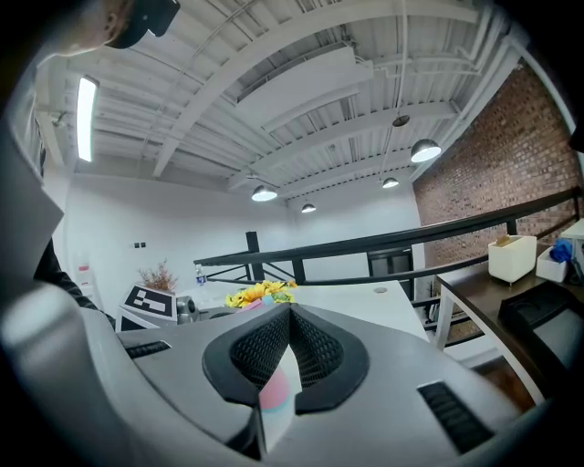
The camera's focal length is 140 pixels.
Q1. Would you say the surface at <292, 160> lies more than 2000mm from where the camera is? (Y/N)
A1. Y

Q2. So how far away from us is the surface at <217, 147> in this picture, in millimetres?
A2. About 2270mm.

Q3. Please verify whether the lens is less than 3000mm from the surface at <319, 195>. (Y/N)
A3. N

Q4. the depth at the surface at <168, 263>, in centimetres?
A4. About 209.4cm.

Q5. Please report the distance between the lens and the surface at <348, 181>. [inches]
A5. 197.9in or so.

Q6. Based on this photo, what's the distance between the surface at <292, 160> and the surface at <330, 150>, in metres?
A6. 0.980m

